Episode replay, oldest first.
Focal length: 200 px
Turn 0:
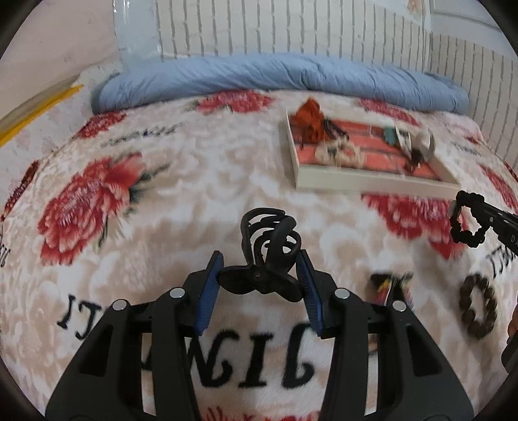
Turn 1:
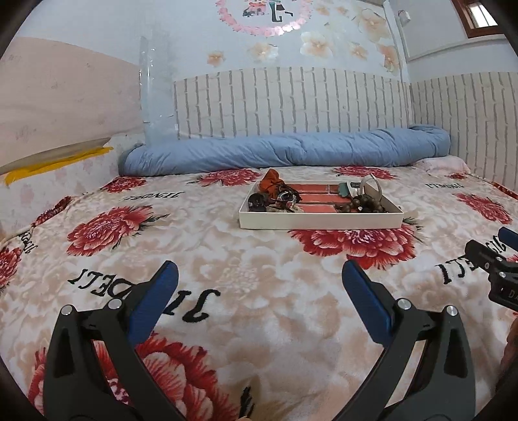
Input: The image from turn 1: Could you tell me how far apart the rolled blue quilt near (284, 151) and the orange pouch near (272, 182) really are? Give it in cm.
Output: 43.2
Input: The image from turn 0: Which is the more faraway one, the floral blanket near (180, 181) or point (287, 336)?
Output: floral blanket near (180, 181)
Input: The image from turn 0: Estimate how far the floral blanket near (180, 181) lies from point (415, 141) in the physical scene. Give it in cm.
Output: 51.6
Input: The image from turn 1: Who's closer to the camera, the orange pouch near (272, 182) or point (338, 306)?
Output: point (338, 306)
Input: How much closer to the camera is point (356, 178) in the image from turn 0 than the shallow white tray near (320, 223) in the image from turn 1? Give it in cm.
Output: 11.8
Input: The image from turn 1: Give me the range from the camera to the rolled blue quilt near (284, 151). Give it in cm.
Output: 90.4
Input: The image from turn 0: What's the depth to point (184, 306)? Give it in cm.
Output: 7.0
